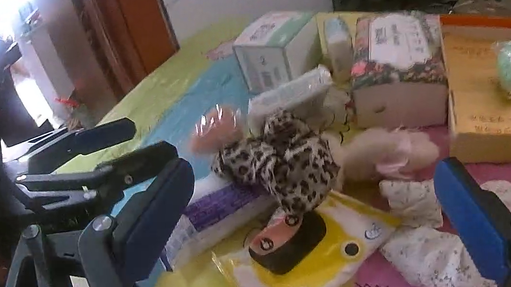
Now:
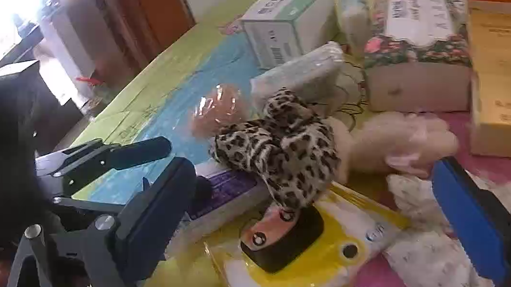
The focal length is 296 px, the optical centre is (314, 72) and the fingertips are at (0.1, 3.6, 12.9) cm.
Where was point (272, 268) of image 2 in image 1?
[281, 270]
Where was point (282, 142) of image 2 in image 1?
[286, 154]
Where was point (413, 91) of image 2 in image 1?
[396, 108]
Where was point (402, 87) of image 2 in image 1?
[386, 105]
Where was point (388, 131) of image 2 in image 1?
[376, 143]
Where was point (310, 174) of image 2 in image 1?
[313, 181]
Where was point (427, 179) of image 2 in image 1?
[417, 182]
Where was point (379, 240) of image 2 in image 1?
[377, 238]
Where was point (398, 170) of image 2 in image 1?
[388, 177]
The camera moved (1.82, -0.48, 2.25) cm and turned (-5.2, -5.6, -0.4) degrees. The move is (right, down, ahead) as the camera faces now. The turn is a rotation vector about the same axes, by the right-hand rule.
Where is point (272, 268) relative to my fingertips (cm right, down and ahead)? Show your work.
Match in image 1: (281, 270)
Lens distortion: noticeable, but triangulation still works here
Without the rotation = (281, 270) rotated by (5.2, 5.6, 0.4) degrees = (310, 232)
Parallax in x = 310 - 272 = 38 px
Pixels from centre = 310 - 314 = -4 px
Depth = (focal length * move right - pixels from centre * move ahead) / parallax = (296 * 1.82 - (-4) * 2.25) / 38 = (538.72 - (-9)) / 38 = 547.72 / 38 = 14.4 cm
Right of the camera ~ -2.5 cm
Down from the camera ~ 11.4 cm
From the fingertips = (right, down, depth) - fingertips = (-2.5, 11.4, 14.4) - (0.1, 3.6, 12.9) = (-2.6, 7.8, 1.5) cm
Is that point where the fingertips would close? no
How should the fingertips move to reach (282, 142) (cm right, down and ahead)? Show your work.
Match in image 1: (286, 154)
Lens distortion: small
Without the rotation = (286, 154) rotated by (5.2, 5.6, 0.4) degrees = (315, 125)
Parallax in x = 315 - 282 = 33 px
Pixels from centre = 315 - 314 = 1 px
Depth = (focal length * move right - pixels from centre * move ahead) / parallax = (296 * 1.82 - 1 * 2.25) / 33 = (538.72 - 2.25) / 33 = 536.47 / 33 = 16.3 cm
Right of the camera = (x - centre x) * depth / focal length = (282 - 314) * 16.3 / 296 = -1.8 cm
Down from the camera = (y - centre y) * depth / focal length = (142 - 72) * 16.3 / 296 = 3.9 cm
From the fingertips = (right, down, depth) - fingertips = (-1.8, 3.9, 16.3) - (0.1, 3.6, 12.9) = (-1.9, 0.3, 3.4) cm
Is that point where the fingertips would close? no
